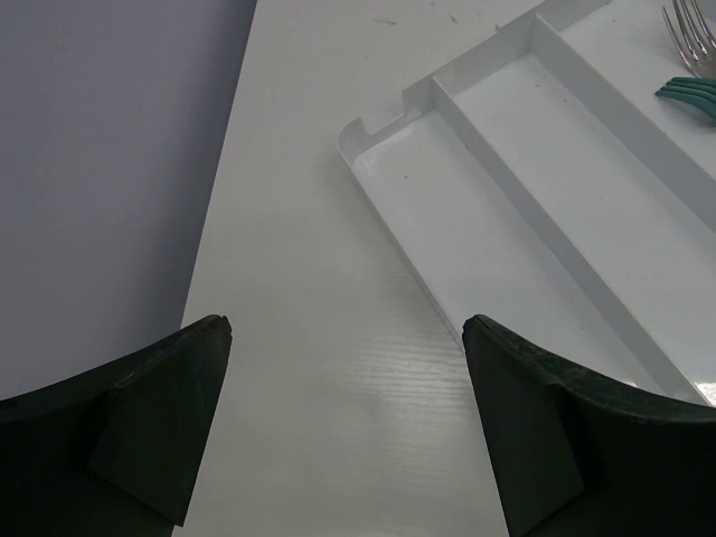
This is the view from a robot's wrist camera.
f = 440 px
### The silver fork located at [699, 53] is fixed in place; which horizontal direction should the tray located at [543, 192] be shifted to reach it?
Right

### Which direction on screen, down or up, brings the tray located at [543, 192] to the silver fork located at [699, 53]?
Up

